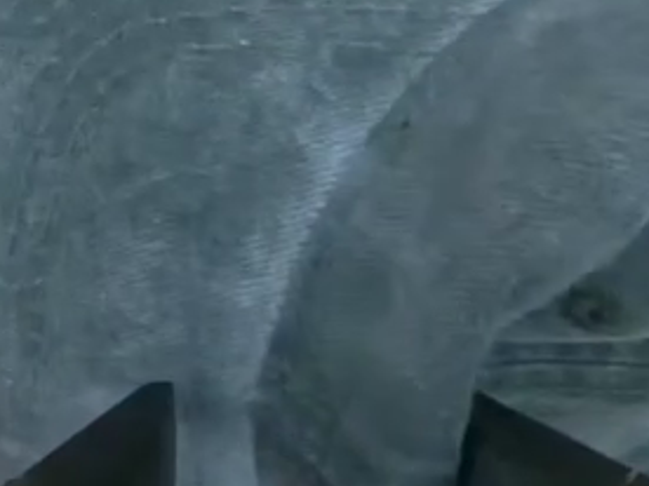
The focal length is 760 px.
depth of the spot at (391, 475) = 98 mm
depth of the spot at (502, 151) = 100 mm
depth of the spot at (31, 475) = 71 mm
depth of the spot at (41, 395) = 129 mm
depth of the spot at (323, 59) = 115 mm
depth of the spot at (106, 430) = 84 mm
